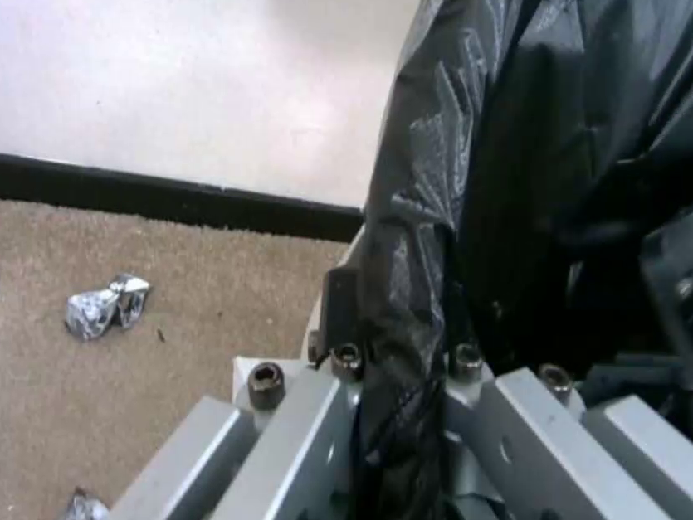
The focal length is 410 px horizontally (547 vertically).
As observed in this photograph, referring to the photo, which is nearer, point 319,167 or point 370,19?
point 370,19

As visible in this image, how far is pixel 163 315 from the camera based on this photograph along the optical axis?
51.4 cm

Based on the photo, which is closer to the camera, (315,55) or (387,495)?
(387,495)

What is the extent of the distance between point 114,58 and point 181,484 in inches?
18.87

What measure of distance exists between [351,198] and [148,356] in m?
0.317

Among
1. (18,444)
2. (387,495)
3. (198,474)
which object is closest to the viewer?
(198,474)

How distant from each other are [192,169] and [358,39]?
0.258 metres

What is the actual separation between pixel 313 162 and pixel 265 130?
74mm

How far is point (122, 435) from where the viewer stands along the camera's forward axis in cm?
43.4

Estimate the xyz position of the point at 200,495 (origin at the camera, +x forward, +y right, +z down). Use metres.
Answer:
(0.076, -0.027, 0.033)

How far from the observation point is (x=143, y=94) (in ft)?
1.563

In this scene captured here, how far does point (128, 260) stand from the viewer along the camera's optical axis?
1.761 feet

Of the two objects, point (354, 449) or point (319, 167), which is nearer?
point (354, 449)

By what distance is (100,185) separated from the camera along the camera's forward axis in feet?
1.775

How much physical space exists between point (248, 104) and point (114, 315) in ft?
0.832

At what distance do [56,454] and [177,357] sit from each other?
0.137m

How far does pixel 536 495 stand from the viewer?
3.01 inches

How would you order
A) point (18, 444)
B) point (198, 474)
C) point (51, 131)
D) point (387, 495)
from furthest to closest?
point (51, 131)
point (18, 444)
point (387, 495)
point (198, 474)

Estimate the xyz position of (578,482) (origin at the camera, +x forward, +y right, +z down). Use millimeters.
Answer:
(66, 38, 27)

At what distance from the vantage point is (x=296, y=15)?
1.433 feet

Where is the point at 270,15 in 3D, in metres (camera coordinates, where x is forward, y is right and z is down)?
(0.434, -0.081, -0.196)

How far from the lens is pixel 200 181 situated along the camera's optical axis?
56.4cm

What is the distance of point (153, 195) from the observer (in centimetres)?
56.1
